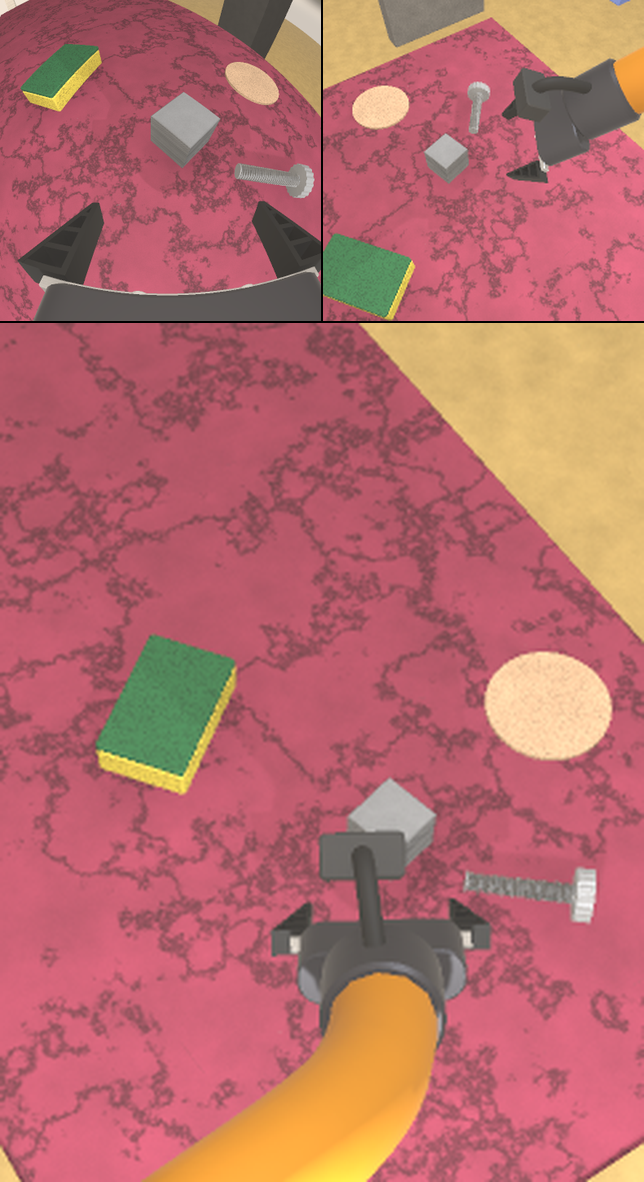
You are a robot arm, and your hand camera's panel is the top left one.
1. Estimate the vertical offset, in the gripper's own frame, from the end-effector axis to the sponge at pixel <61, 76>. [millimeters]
87 mm up
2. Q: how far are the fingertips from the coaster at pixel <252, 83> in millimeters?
approximately 248 mm
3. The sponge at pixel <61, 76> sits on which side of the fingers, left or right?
left
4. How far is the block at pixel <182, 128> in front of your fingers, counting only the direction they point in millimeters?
approximately 71 mm
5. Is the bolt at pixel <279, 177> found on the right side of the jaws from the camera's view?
yes
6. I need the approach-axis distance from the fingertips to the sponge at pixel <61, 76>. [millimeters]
approximately 139 mm
